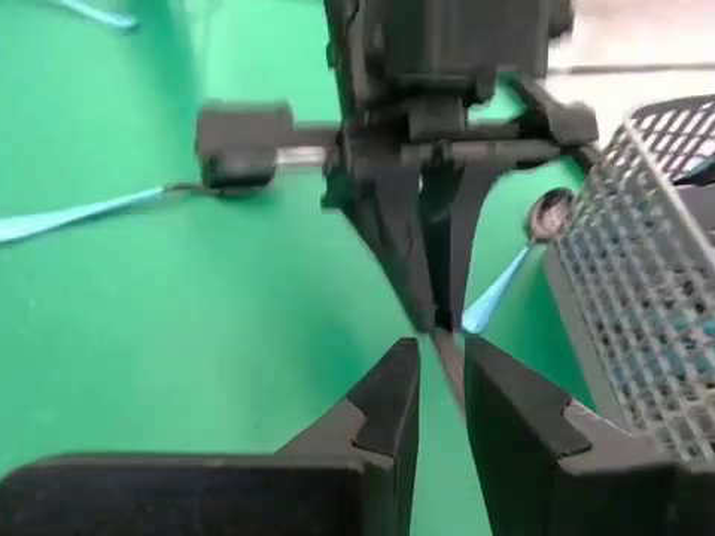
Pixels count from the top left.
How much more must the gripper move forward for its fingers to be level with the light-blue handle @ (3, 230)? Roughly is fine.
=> Something like 8in.
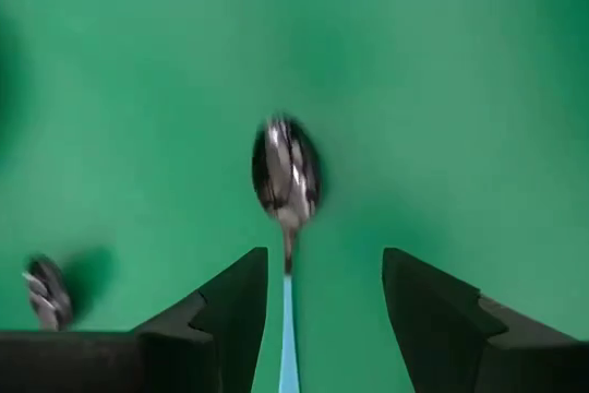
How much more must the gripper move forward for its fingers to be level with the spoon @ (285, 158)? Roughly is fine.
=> Something like 4in.
